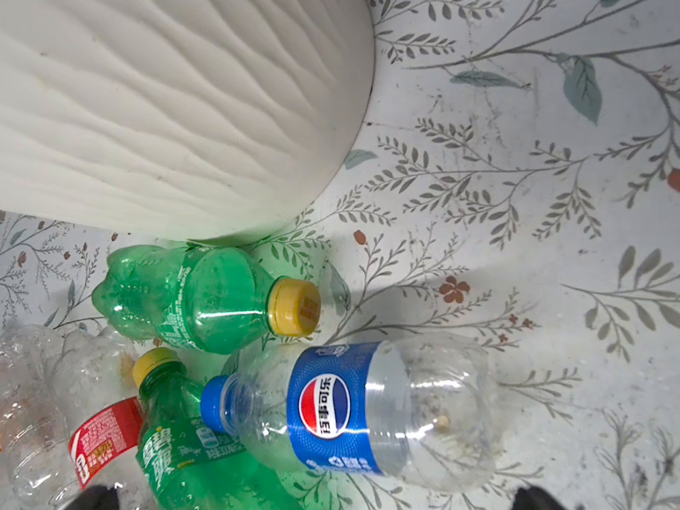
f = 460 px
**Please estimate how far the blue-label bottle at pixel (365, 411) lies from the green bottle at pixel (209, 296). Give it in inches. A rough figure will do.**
Looks like 4 inches.

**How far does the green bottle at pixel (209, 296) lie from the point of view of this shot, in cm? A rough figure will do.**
26 centimeters, roughly.

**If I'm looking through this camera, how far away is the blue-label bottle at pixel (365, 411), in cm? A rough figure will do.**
Roughly 20 centimeters from the viewpoint.

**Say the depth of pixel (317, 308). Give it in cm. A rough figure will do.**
About 26 centimeters.

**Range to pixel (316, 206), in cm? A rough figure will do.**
About 30 centimeters.

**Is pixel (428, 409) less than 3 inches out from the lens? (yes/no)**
No

